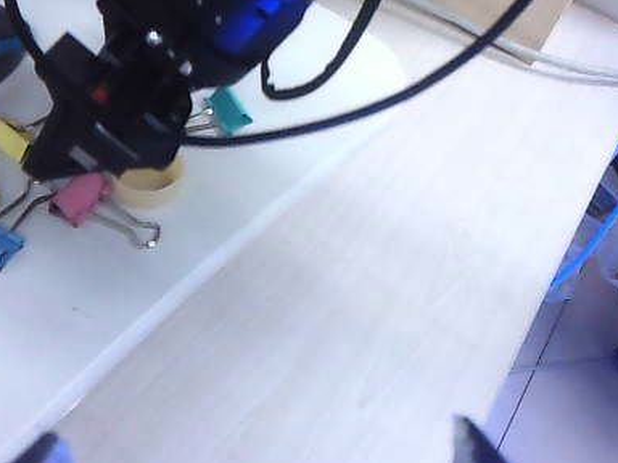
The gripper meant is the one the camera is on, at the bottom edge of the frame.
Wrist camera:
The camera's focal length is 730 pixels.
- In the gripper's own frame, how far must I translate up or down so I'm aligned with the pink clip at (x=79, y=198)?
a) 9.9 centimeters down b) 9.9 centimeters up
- a
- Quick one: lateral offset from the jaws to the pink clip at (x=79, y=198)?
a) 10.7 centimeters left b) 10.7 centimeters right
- a
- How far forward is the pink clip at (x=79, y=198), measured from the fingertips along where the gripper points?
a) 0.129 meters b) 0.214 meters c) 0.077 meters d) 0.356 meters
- b
